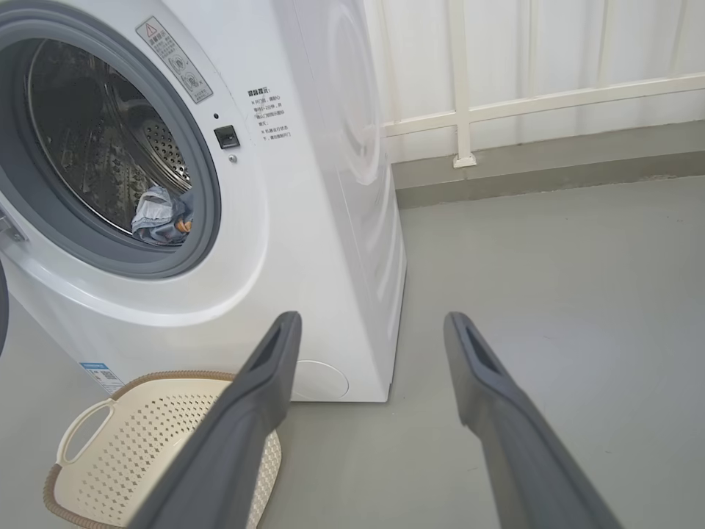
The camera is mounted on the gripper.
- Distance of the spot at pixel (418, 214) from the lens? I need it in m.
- Approximately 1.036 m.
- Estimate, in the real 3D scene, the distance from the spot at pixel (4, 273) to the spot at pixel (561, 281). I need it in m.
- Approximately 0.904 m.
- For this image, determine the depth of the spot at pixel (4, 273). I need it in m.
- Approximately 0.489 m.
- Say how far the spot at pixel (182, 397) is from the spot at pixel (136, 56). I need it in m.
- Approximately 0.472 m.
